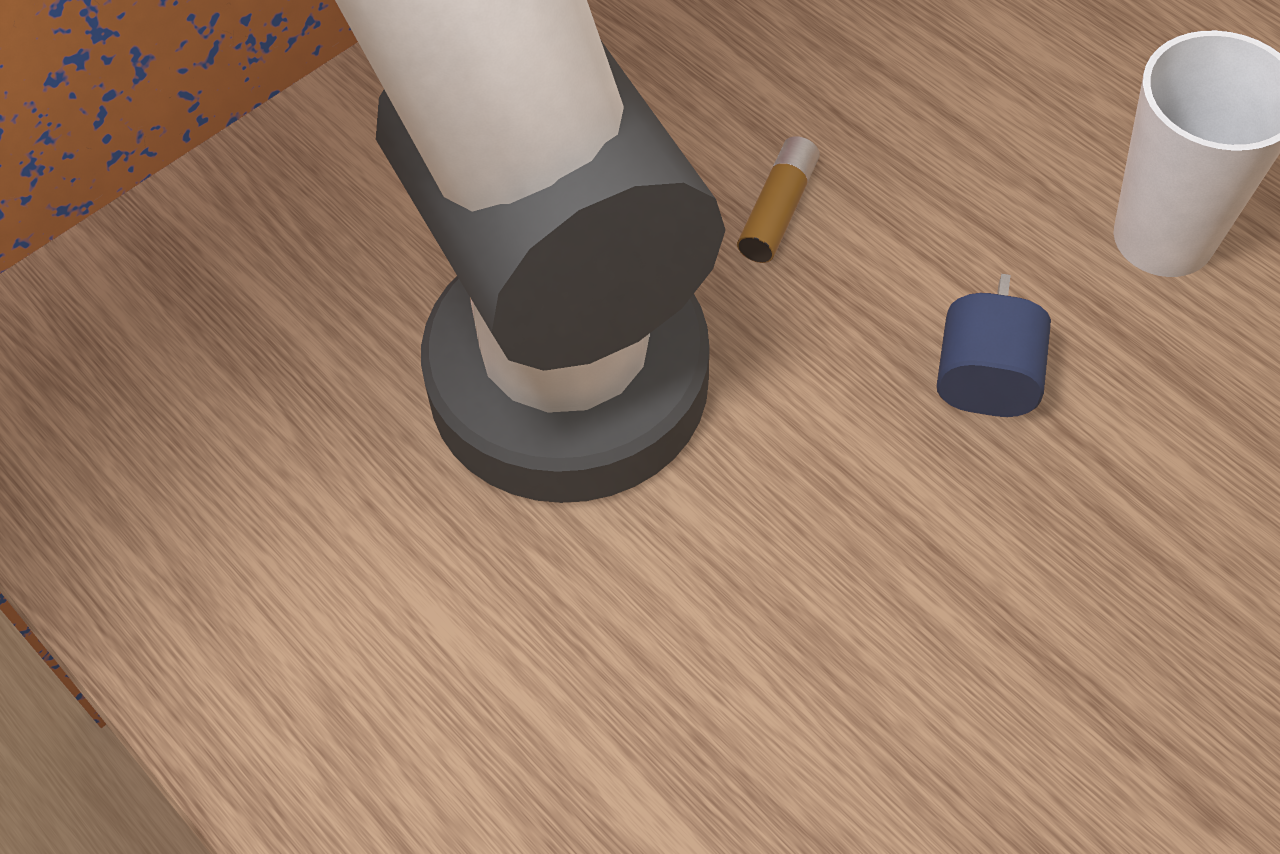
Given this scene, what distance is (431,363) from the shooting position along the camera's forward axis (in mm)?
699

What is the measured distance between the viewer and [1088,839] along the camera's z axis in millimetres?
622

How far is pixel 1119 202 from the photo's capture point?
752 millimetres

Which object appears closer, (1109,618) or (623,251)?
(623,251)

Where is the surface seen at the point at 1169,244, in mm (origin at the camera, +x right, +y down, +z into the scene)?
(237, -82, 733)

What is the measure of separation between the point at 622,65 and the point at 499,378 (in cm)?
22.6

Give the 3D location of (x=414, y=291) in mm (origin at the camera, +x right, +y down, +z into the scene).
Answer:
(-105, -63, 762)

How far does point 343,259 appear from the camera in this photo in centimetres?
77.2

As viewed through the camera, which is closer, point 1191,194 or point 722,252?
point 1191,194

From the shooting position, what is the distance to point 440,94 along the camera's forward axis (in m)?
0.507

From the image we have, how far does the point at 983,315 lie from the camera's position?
0.699 metres

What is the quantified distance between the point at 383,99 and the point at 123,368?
8.50 inches

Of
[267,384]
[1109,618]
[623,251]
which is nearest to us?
[623,251]

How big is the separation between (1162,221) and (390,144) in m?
0.341

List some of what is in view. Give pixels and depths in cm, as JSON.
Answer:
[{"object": "battery", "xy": [778, 200], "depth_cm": 76.1}, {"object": "cup", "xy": [1186, 170], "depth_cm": 68.5}]

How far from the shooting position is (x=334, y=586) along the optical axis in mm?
684

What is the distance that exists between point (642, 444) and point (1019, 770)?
0.198m

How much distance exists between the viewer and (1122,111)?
0.808 meters
